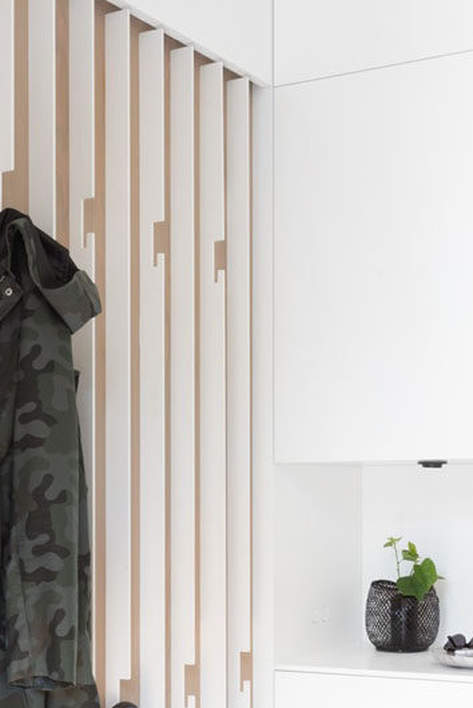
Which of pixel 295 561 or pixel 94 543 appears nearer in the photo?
pixel 94 543

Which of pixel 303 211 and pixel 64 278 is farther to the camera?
pixel 303 211

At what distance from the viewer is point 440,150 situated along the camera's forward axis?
8.87 feet

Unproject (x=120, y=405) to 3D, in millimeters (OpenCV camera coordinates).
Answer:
(-223, 102, 2445)

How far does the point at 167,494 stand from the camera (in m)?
2.61

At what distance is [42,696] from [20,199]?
86 cm

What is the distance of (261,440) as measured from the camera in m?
2.86

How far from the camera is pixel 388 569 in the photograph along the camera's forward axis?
3136mm

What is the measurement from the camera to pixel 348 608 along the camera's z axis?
3.08m

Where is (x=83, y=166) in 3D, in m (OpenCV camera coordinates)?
(-0.28, -0.35, 2.41)

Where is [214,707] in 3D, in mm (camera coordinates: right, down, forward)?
(-49, 760, 2643)

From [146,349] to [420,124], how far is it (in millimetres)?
782

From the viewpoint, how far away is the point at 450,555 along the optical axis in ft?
10.1

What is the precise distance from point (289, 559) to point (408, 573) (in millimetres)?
420

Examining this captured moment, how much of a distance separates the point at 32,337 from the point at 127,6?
2.46ft

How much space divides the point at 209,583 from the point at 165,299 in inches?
24.0

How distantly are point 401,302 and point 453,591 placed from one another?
801 millimetres

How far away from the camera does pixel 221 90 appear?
2.83m

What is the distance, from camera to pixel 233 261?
2.87 metres

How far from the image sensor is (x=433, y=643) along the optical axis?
300 cm

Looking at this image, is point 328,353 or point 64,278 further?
point 328,353
